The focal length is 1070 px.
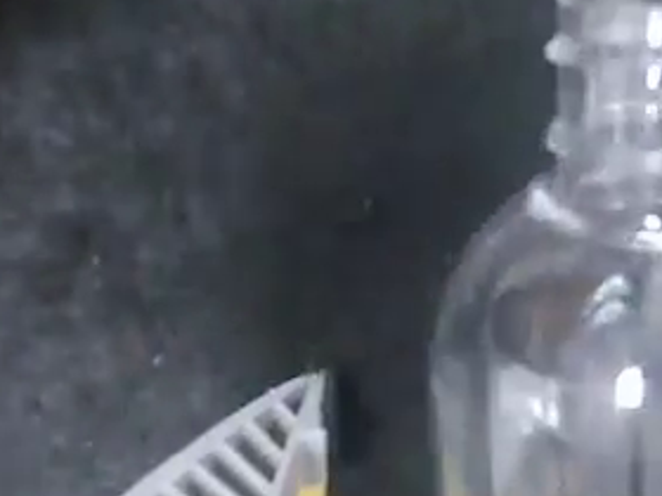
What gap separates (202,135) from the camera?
11.2 centimetres

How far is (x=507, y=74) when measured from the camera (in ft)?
0.359

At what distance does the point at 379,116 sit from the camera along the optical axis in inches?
4.37

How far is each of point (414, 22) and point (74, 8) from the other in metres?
0.033

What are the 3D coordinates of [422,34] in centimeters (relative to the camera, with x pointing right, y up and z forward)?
(0.9, 2.2, 10.9)

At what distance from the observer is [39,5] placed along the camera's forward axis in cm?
10.9

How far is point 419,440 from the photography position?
122mm

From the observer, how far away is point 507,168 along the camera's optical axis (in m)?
0.112

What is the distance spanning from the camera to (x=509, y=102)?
4.34 inches

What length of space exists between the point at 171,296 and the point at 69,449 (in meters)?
0.021

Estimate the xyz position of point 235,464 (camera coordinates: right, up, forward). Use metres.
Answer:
(-0.009, -0.021, 0.108)

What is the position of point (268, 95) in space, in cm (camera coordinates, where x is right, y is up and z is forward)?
(-0.6, 1.6, 11.1)

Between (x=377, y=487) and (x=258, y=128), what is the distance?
0.043 meters

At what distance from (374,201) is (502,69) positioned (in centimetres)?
1.9

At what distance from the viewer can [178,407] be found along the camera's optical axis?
12.1 centimetres

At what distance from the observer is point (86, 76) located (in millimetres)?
111

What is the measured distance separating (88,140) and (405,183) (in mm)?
32
